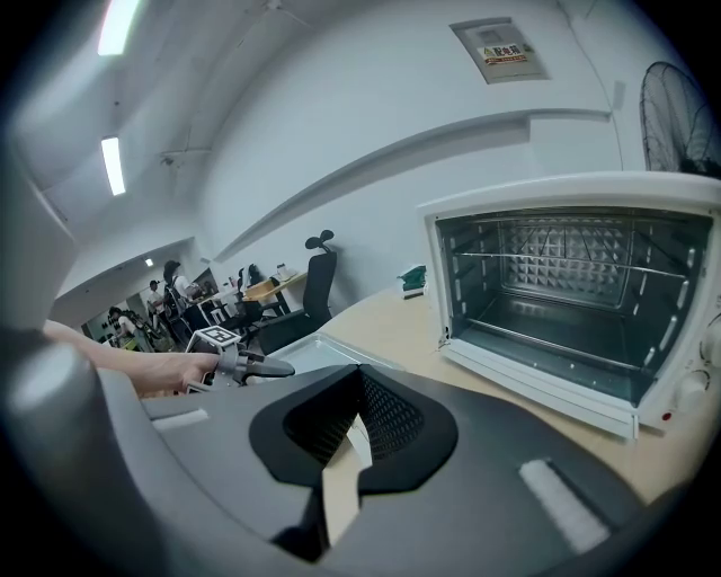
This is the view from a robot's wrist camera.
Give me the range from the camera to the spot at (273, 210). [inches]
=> 60.0 inches
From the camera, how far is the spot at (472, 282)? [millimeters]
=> 291 millimeters
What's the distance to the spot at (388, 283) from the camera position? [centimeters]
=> 141.2 centimeters
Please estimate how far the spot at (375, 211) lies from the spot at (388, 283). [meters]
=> 0.587 meters
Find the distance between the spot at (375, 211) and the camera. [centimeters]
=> 121.6 centimeters
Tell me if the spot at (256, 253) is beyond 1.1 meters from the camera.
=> yes
